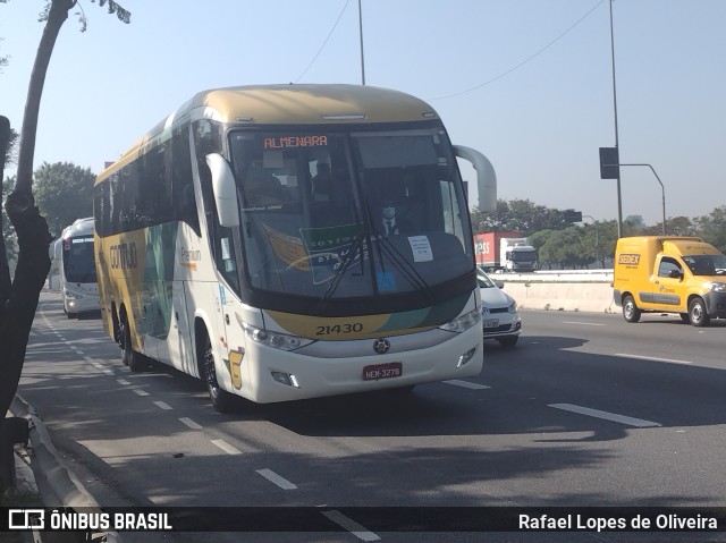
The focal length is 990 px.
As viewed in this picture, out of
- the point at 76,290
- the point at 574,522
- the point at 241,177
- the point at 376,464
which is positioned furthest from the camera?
the point at 76,290

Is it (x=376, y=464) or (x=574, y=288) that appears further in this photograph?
(x=574, y=288)

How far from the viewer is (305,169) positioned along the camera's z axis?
34.2ft

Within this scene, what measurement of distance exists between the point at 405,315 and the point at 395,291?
269mm

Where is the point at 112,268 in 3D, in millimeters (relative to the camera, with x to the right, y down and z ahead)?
(-4758, -65, 18828)

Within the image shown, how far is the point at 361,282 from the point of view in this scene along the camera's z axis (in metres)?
10.2

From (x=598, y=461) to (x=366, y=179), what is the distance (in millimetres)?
3921

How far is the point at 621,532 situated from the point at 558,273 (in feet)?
159

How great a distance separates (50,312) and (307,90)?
4584 centimetres

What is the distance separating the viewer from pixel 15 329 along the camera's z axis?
27.2 feet

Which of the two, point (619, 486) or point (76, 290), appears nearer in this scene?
point (619, 486)

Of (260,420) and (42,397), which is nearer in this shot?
(260,420)

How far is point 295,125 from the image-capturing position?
10641mm

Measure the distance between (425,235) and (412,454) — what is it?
8.53ft

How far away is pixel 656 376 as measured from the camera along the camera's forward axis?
1341 cm

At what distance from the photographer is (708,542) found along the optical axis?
233 inches

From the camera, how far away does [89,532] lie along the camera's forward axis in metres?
5.29

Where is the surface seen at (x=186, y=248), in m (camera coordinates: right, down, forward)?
(-2.26, -0.29, 12.66)

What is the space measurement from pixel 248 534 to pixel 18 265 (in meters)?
3.37

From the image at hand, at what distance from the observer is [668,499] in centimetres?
691

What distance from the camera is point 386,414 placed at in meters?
11.5

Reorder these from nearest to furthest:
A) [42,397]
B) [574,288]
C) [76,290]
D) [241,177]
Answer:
[241,177]
[42,397]
[574,288]
[76,290]

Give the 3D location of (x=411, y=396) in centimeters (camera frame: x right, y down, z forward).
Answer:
(62, 162, 1283)
